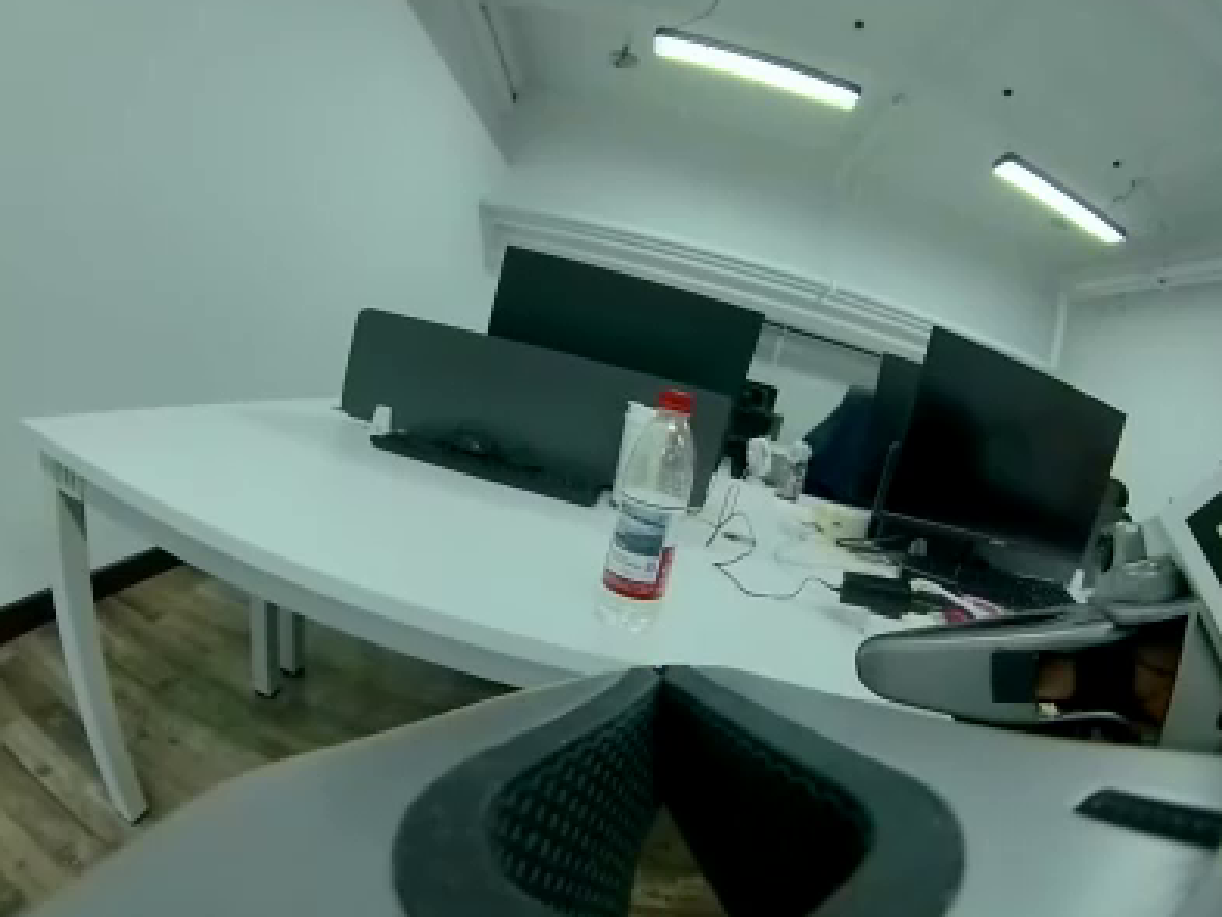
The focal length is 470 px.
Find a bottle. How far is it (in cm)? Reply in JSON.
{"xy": [657, 474], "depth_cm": 41.2}
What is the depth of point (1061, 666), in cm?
11.6
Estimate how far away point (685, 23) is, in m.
2.36
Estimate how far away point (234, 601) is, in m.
1.22
